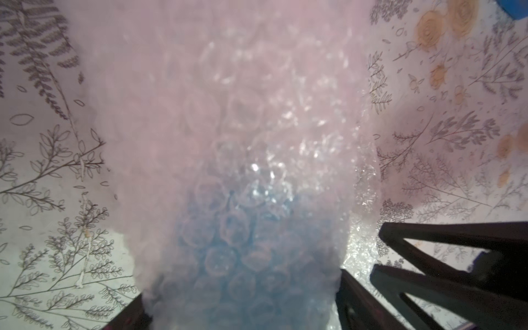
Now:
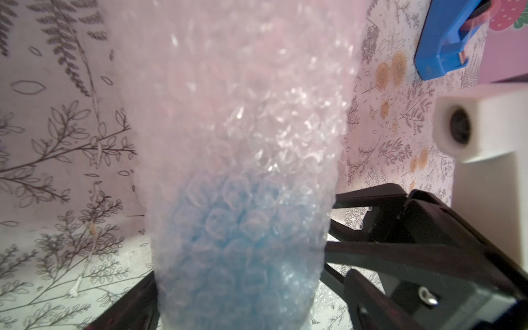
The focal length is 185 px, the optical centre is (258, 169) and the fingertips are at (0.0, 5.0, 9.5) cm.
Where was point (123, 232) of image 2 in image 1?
[112, 235]
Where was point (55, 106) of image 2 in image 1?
[42, 131]
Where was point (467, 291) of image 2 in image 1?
out of view
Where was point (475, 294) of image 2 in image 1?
out of view
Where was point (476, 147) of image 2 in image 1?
out of view
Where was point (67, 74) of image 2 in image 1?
[47, 103]
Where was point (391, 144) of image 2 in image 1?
[455, 123]
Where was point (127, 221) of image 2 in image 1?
[114, 226]
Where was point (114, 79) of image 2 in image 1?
[85, 101]
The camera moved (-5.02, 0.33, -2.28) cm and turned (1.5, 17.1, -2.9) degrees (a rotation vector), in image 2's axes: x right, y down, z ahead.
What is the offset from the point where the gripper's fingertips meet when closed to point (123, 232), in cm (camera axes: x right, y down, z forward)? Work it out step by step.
In image 1: (112, 235)
Lens distortion: small
Without the rotation = (112, 235) rotated by (-1.5, -17.1, 2.9) degrees = (-18, 255)
Parallax in x = -18 − 123 = -141 px
Pixels from centre = -18 − 258 = -276 px
Depth = (focal length × move right − pixels from centre × move ahead) / parallax = (185 × (-5.02) − (-276) × (-2.28)) / (-141) = (-928.7 − 629.28) / (-141) = -1557.98 / (-141) = 11.0 cm
Right of the camera ≈ -8.0 cm
Down from the camera ≈ 3.5 cm
From the fingertips = (right, down, depth) − fingertips = (-8.0, 3.5, 11.0) − (0.0, 5.0, 9.5) = (-8.0, -1.5, 1.5) cm
If I closed now, would that point be between the fingertips? no
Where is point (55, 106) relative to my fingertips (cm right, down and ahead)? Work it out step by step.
In image 1: (42, 131)
Lens distortion: small
Without the rotation = (42, 131) rotated by (-1.5, -17.1, 2.9) degrees = (-160, 95)
Parallax in x = -160 − 55 = -215 px
Pixels from centre = -160 − 258 = -418 px
Depth = (focal length × move right − pixels from centre × move ahead) / parallax = (185 × (-5.02) − (-418) × (-2.28)) / (-215) = (-928.7 − 953.04) / (-215) = -1881.74 / (-215) = 8.8 cm
Right of the camera ≈ -9.8 cm
Down from the camera ≈ -2.8 cm
From the fingertips = (right, down, depth) − fingertips = (-9.8, -2.8, 8.8) − (0.0, 5.0, 9.5) = (-9.8, -7.8, -0.7) cm
If I closed now, would that point be between the fingertips? no
